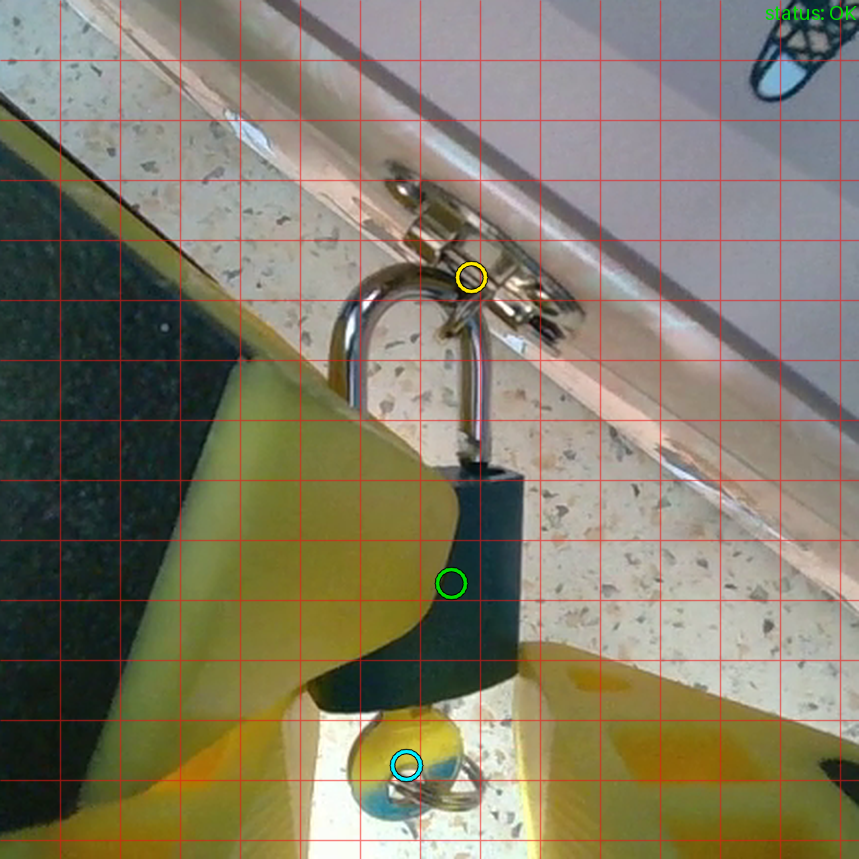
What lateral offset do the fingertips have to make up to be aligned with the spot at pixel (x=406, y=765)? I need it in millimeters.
left: 1mm
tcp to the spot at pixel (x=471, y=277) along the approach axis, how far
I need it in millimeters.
19mm
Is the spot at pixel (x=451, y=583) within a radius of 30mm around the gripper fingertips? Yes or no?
yes
